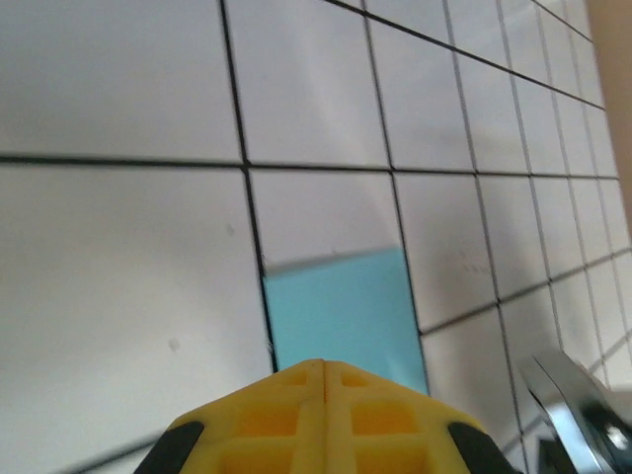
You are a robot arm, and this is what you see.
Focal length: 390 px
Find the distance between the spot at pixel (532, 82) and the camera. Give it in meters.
0.398 meters

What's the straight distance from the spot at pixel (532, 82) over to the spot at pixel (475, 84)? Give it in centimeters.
12.8 centimeters

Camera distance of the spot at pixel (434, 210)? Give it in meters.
0.258 meters

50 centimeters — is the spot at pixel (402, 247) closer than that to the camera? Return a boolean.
True

